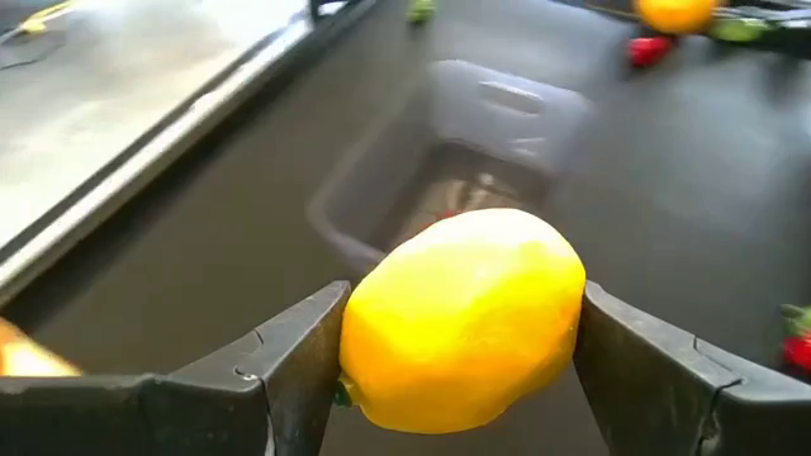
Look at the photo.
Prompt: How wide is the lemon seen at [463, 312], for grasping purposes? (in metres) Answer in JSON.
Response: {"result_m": 0.044}

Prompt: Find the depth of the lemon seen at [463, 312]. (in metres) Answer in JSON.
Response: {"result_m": 0.085}

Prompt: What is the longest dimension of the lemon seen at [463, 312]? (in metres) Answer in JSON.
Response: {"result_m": 0.062}

